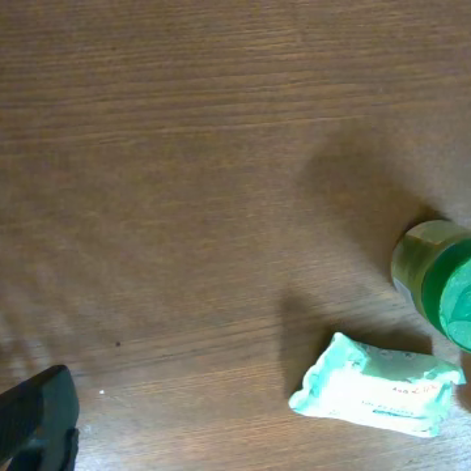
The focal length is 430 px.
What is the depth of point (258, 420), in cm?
34.0
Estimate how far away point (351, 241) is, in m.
0.314
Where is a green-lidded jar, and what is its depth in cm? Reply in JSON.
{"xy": [469, 281], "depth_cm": 23.9}
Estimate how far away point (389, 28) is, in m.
0.284
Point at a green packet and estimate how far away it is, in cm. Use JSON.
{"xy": [373, 386], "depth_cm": 29.9}
